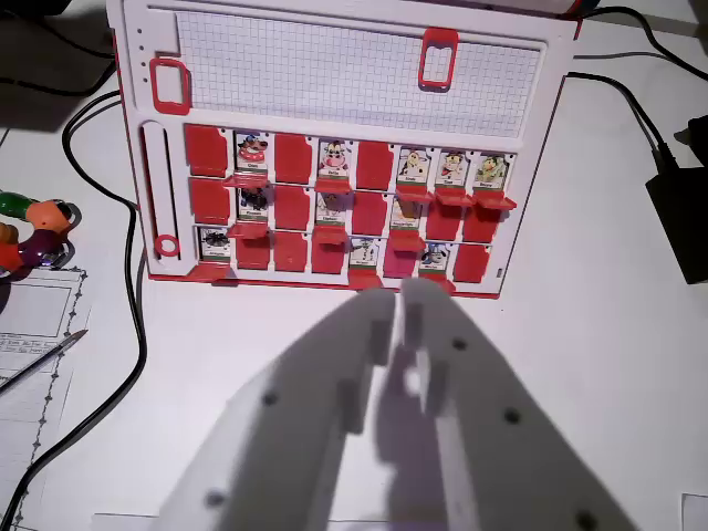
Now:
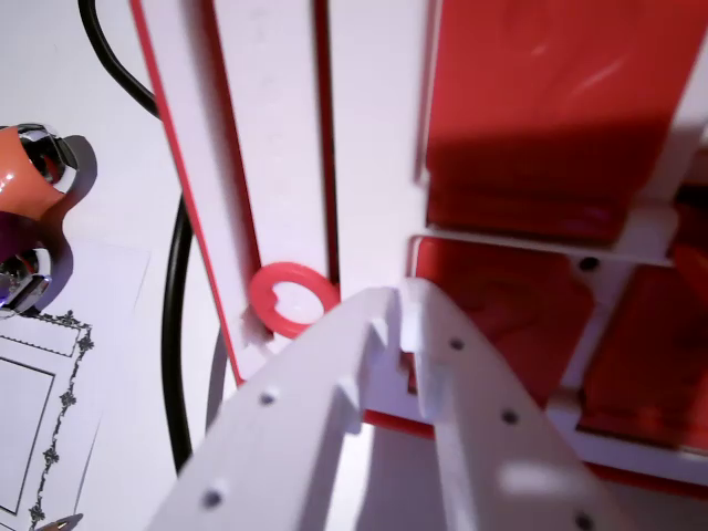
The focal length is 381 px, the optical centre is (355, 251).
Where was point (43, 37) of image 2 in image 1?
[41, 159]
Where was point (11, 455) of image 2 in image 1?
[51, 317]
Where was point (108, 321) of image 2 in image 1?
[93, 268]
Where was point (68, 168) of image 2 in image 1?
[72, 214]
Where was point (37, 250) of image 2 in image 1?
[62, 243]
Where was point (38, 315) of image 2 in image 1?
[59, 269]
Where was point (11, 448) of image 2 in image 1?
[51, 315]
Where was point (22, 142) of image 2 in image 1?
[51, 206]
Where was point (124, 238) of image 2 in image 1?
[97, 240]
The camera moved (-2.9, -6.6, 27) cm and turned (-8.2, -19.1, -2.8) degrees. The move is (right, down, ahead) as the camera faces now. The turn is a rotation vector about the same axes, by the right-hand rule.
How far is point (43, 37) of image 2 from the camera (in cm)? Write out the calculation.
Same point in image 1: (41, 159)
Lens distortion: small
With the camera's turn undone = (41, 159) rotated by (8.2, 19.1, 2.8) degrees = (210, 111)
Parallax in x = 210 - 43 = 167 px
Pixels from centre = 210 - 355 = -145 px
Depth = (focal length * move right - pixels from centre * move ahead) / parallax = (381 * (-2.9) - (-145) * 27) / 167 = (-1104.9 - (-3915)) / 167 = 2810.1 / 167 = 16.8 cm
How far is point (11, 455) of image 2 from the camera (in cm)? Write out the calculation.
Same point in image 1: (51, 317)
Lens distortion: small
With the camera's turn undone = (51, 317) rotated by (8.2, 19.1, 2.8) degrees = (221, 246)
Parallax in x = 221 - 11 = 210 px
Pixels from centre = 221 - 355 = -134 px
Depth = (focal length * move right - pixels from centre * move ahead) / parallax = (381 * (-2.9) - (-134) * 27) / 210 = (-1104.9 - (-3618)) / 210 = 2513.1 / 210 = 12.0 cm
